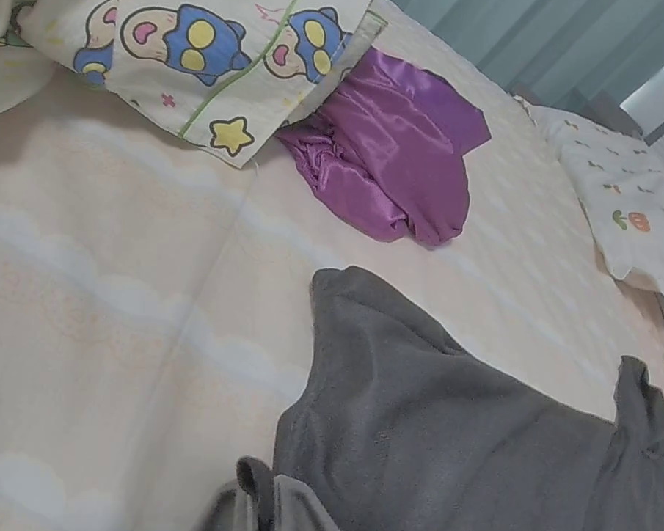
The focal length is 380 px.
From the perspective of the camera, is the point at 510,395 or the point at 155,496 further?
the point at 510,395

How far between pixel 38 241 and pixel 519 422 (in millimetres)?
276

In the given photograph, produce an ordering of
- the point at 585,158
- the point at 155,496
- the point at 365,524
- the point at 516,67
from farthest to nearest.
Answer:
1. the point at 516,67
2. the point at 585,158
3. the point at 365,524
4. the point at 155,496

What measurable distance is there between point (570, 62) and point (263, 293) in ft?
5.42

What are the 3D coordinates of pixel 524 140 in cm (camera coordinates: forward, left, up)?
(75.4, -40.4, 25.9)

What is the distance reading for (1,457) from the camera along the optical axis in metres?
0.08

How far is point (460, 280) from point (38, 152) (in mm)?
277

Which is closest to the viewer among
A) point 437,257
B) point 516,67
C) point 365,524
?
point 365,524

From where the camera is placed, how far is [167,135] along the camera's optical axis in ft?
0.63

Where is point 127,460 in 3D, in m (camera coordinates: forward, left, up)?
(0.103, 0.065, -0.064)

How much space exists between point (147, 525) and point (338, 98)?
24.7cm

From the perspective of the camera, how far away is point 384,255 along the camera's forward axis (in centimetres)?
24.2

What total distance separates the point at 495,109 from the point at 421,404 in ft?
2.53

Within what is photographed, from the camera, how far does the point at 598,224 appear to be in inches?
25.78

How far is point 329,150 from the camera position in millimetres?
243

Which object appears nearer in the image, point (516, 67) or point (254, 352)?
point (254, 352)

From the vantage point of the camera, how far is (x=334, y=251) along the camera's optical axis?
0.22m

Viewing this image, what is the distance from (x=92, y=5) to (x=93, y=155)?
0.07 metres

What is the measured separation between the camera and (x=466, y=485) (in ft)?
0.57

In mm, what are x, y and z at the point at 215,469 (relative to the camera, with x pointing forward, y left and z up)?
(119, 39, -72)

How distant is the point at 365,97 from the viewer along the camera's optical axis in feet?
0.82

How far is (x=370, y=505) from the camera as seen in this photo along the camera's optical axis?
0.13 metres

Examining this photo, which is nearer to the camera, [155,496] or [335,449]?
[155,496]
